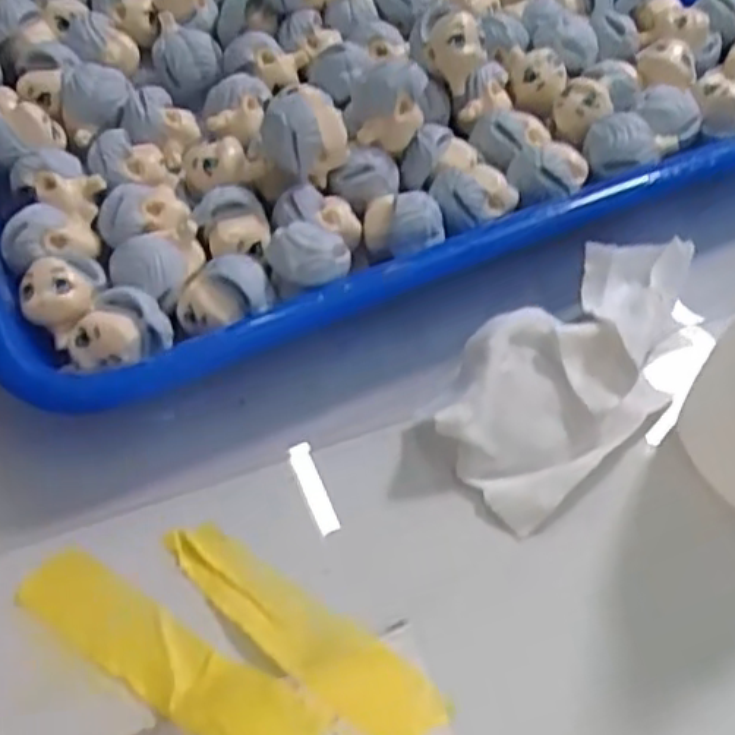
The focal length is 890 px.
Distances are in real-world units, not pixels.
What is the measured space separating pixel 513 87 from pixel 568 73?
0.020m

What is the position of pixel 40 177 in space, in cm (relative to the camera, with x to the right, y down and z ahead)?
(-10.2, -5.9, 28.0)

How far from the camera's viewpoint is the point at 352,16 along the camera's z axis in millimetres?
347

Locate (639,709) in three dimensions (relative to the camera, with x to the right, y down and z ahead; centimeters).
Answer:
(6.6, 8.4, 21.6)

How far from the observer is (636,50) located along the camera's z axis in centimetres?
34.1

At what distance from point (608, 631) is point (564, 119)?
0.177 m

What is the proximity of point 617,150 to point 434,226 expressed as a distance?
69 mm

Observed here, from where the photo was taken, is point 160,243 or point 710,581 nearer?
point 710,581

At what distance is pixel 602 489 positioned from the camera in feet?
0.824

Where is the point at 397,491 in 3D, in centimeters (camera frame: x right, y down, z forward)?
(0.8, 3.5, 25.0)

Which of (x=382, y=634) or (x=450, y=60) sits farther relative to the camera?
(x=450, y=60)

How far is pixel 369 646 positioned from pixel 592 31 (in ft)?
0.801

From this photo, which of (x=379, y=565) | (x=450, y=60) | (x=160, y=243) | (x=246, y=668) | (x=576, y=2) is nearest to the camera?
(x=246, y=668)

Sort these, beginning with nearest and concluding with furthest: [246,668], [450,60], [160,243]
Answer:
[246,668], [160,243], [450,60]

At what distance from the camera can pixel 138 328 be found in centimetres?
24.5

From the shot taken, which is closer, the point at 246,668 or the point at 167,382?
the point at 246,668

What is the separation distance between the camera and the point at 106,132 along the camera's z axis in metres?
0.293

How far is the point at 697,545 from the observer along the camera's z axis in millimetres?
241

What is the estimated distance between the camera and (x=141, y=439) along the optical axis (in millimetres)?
243

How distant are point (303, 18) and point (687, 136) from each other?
0.144 m

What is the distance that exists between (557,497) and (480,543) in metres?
0.025

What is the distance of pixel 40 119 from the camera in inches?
11.65

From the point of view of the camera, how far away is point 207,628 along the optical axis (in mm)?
219
